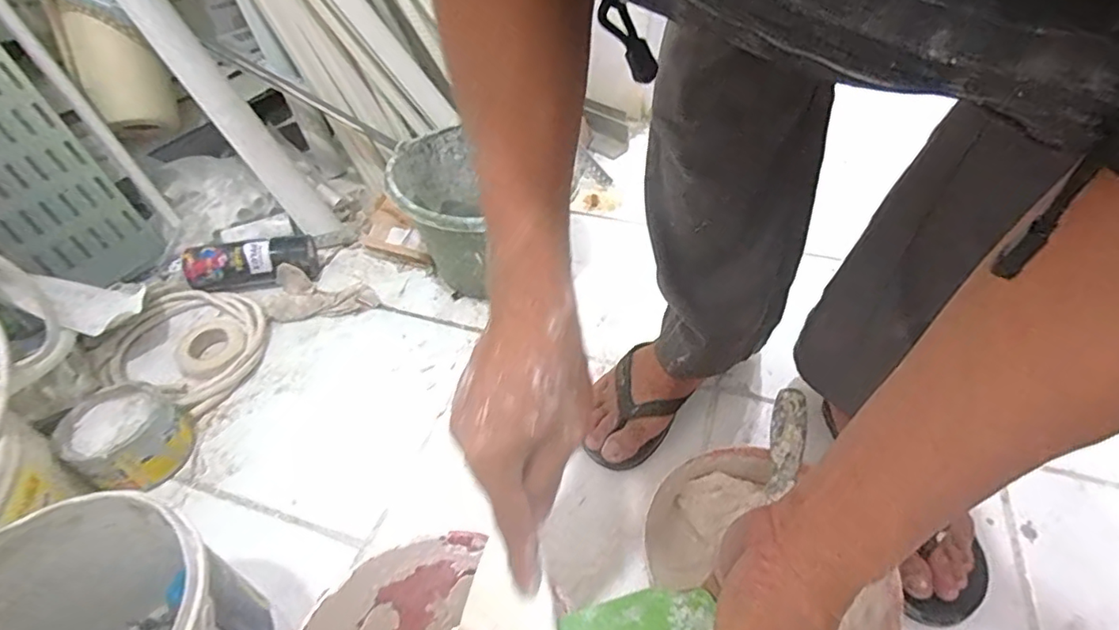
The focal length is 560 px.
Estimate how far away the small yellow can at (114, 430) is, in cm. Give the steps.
Endpoints: (50, 436), (196, 436)
Real size ≈ 15.9 cm
Apparent size = 196 − 50 = 146 px
Distance = focal length × real size / apparent size = 560 × 15.9 / 146 = 61.0 cm
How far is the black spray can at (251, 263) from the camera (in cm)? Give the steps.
Endpoints: (182, 272), (318, 256)
Real size ≈ 19.9 cm
Apparent size = √((318 − 182)² + (272 − 256)²) = 137 px
Distance = focal length × real size / apparent size = 560 × 19.9 / 137 = 81.3 cm
